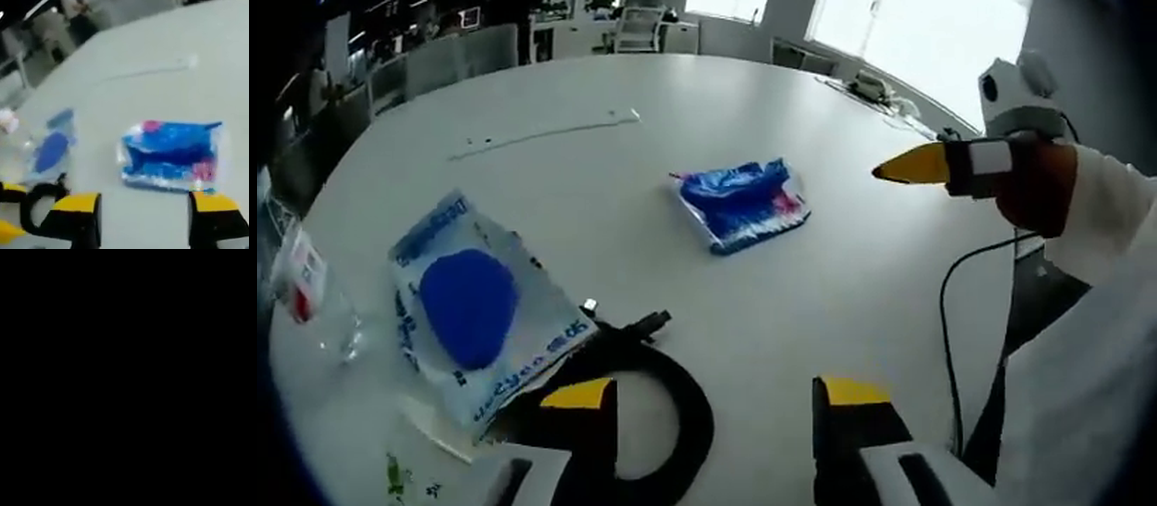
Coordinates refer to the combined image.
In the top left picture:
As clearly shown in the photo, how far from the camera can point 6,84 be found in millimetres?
1901

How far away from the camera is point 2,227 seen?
17.3 cm

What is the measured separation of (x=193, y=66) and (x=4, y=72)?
16.922ft

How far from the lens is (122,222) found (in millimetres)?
223

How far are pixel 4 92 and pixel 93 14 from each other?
238.9 centimetres

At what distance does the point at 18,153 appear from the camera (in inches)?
19.04

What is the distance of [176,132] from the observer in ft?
0.917

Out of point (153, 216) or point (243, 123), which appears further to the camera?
point (243, 123)

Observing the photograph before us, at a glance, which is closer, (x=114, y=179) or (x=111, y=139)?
(x=114, y=179)

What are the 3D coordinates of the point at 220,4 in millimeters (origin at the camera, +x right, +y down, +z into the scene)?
(401, -507, 647)

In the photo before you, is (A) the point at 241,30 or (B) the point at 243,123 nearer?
(B) the point at 243,123

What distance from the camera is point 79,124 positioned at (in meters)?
0.437

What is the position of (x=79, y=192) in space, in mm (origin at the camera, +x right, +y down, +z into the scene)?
(-72, 107, 291)

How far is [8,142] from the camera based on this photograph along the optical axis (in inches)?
22.42

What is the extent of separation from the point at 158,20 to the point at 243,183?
826 millimetres

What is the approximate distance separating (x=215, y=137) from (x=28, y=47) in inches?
205.27

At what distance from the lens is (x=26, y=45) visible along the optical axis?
4.267 m
